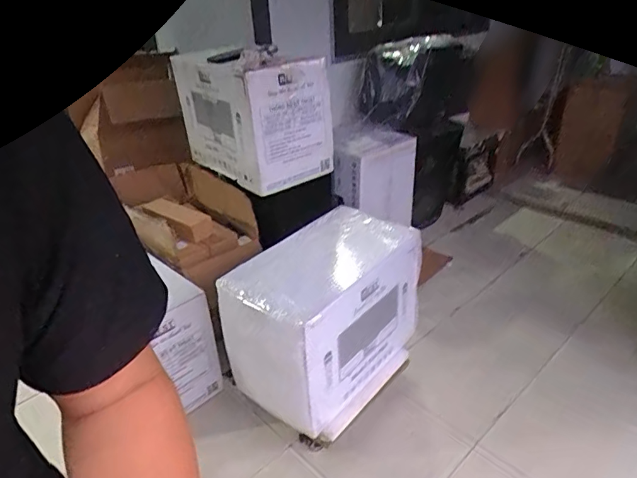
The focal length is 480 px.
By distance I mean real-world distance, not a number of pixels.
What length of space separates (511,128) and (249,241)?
150.9 centimetres

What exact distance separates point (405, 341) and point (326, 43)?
1.218 metres

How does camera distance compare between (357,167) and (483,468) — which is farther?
(357,167)

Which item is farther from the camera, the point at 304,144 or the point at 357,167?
the point at 357,167

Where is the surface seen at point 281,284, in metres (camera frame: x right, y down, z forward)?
(-0.094, 0.116, 1.226)

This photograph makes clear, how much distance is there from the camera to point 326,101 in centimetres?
156.0

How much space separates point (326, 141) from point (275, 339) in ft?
2.363

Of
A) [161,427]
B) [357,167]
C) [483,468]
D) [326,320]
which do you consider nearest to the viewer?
[161,427]

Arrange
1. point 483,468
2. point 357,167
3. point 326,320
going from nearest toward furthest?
point 326,320, point 483,468, point 357,167

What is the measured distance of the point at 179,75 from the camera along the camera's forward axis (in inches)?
68.04

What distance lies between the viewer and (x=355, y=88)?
2.241 meters

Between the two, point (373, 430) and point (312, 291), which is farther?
point (373, 430)

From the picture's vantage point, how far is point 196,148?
1.876 m

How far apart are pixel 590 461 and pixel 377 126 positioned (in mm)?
1438

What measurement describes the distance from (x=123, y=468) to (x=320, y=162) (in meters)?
1.421

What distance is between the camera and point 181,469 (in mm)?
349

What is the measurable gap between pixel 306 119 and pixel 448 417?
41.31 inches

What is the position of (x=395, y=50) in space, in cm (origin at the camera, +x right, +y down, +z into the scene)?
(35.0, -85.0, 218.4)

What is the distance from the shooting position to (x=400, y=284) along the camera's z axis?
152.4 centimetres

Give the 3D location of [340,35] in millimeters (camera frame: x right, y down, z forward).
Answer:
(99, -916, 2179)

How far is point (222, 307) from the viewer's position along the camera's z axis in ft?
4.411

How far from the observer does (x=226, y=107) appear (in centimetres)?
158.9

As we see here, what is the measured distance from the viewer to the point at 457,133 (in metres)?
2.683
